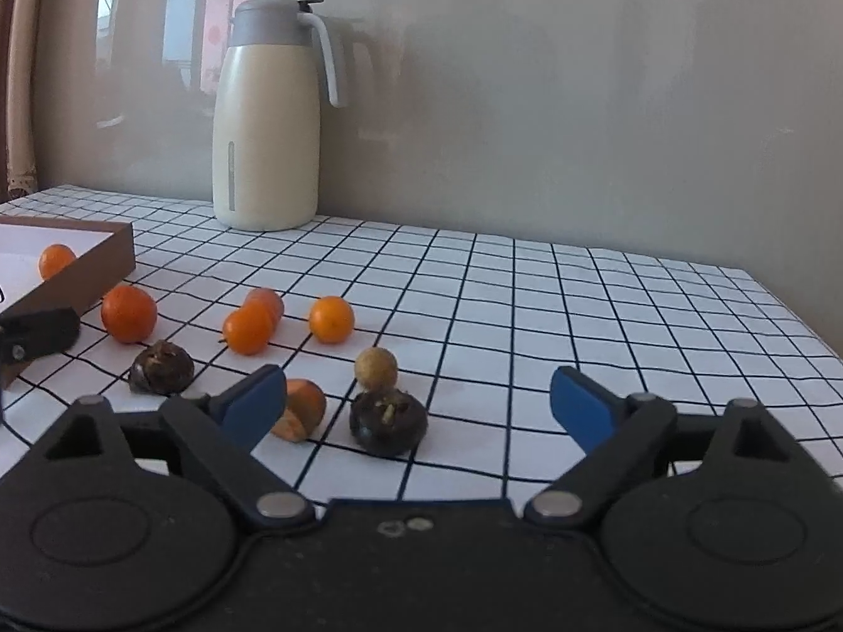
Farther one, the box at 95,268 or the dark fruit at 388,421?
the box

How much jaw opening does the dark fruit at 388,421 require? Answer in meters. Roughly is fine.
0.04 meters

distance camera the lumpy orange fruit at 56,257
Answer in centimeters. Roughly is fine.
32 centimeters

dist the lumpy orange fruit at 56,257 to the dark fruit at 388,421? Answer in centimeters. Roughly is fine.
33 centimeters

